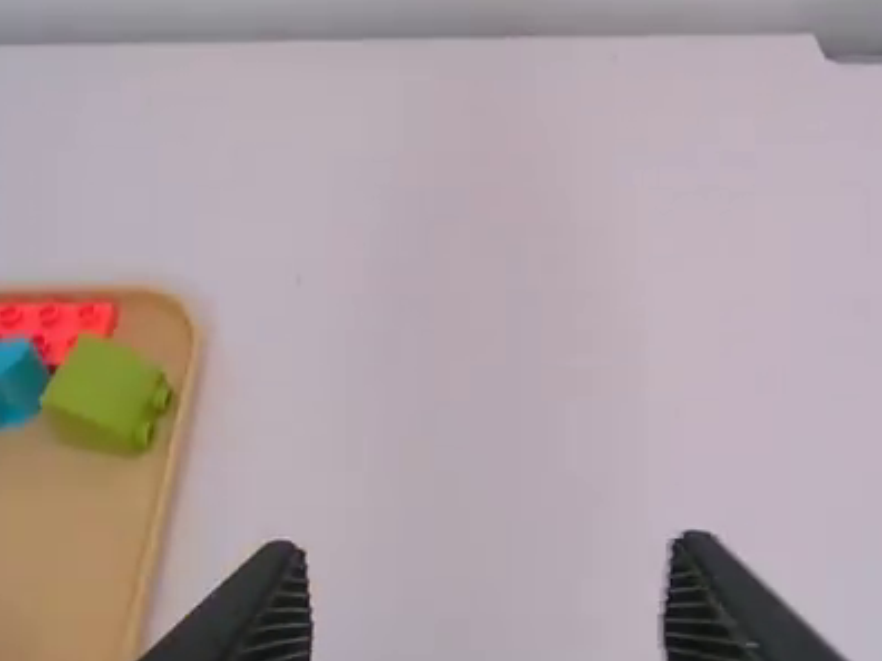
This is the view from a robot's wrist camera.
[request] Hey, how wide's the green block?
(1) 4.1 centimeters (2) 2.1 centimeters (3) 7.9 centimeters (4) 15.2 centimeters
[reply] 1
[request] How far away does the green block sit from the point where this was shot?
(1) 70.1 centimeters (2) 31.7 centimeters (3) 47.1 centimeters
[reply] 2
